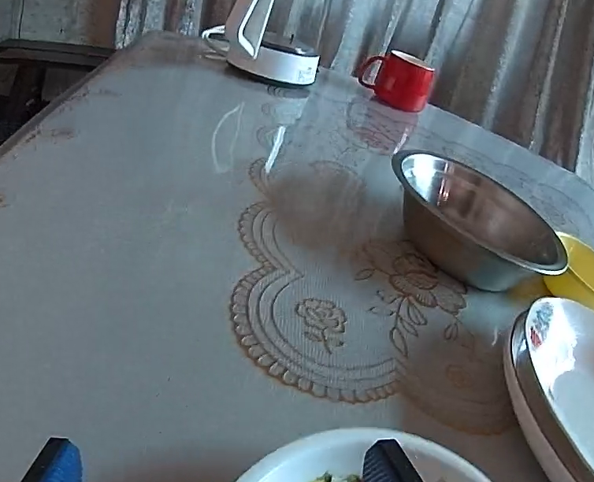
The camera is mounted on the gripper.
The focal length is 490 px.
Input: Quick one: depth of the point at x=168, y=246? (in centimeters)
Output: 29.7
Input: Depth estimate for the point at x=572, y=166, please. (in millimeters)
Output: 1717
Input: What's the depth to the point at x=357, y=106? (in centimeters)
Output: 70.8
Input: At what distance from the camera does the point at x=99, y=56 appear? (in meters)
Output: 1.685
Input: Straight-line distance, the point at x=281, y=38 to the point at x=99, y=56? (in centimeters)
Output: 134.1
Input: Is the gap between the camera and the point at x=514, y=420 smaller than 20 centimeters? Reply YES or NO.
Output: NO.
